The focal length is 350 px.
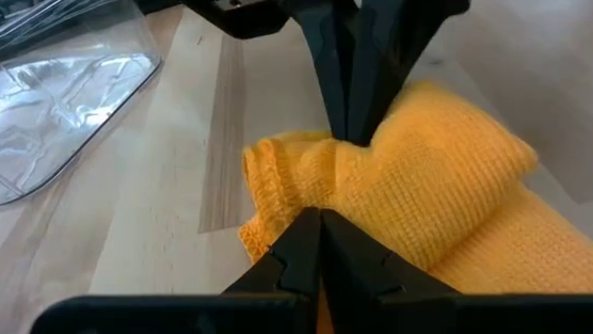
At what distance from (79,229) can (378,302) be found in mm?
149

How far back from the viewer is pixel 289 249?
0.076m

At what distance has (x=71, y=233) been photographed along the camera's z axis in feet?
0.505

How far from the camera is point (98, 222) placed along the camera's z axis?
15.4 cm

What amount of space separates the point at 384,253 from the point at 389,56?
7.6cm

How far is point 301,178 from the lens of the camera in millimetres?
110

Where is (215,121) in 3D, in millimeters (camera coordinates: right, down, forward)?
(-44, -25, 186)

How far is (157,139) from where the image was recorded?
0.187m

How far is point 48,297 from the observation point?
13.3 cm

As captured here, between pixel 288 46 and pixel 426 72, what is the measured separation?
0.091 metres

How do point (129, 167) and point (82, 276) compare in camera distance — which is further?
point (129, 167)

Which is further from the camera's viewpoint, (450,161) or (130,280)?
(130,280)

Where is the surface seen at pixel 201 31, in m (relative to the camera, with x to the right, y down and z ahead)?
(-0.076, -0.108, 0.271)

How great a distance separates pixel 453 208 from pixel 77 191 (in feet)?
0.572

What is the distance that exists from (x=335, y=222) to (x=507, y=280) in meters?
0.046

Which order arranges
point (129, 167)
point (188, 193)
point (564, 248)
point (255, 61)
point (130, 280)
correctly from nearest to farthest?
1. point (564, 248)
2. point (130, 280)
3. point (188, 193)
4. point (129, 167)
5. point (255, 61)

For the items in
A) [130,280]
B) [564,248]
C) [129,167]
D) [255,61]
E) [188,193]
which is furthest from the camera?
[255,61]

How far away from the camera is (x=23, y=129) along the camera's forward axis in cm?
23.2

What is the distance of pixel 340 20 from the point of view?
130 millimetres

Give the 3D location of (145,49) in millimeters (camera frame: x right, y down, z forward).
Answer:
(-122, -95, 274)

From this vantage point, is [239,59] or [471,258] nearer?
[471,258]

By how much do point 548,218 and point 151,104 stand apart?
0.675ft

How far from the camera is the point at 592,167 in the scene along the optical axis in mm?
118
